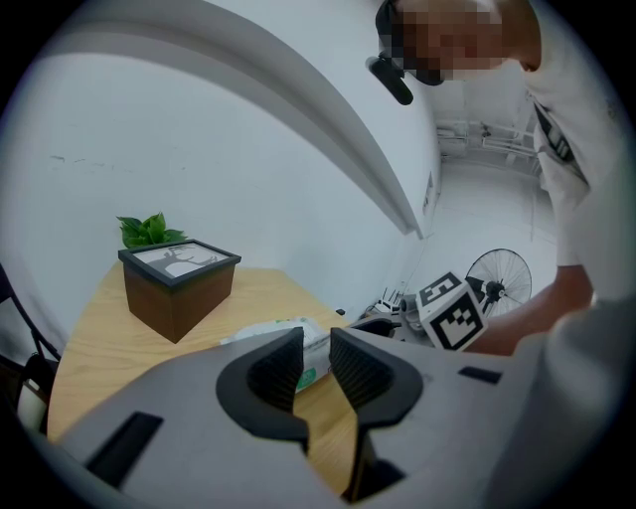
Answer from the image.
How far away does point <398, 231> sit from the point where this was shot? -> 65.5 inches
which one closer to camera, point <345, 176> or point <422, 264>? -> Point <345, 176>
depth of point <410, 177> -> 41.7 inches
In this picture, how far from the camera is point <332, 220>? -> 32.3 inches
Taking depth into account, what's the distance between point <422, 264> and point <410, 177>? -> 67.6 inches
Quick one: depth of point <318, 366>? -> 8.0 inches
